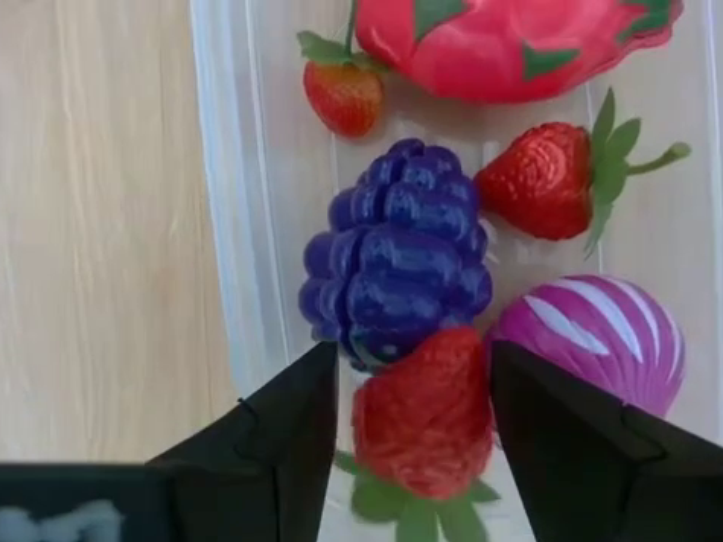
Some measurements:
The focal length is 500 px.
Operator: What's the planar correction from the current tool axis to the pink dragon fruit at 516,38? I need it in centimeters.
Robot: Move the gripper 2.2 cm to the right and 6.7 cm up.
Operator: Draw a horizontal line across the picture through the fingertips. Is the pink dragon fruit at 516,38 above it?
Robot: Yes.
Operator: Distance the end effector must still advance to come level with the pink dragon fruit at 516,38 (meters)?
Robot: The pink dragon fruit at 516,38: 0.023 m.
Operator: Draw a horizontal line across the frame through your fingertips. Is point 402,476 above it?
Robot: No.
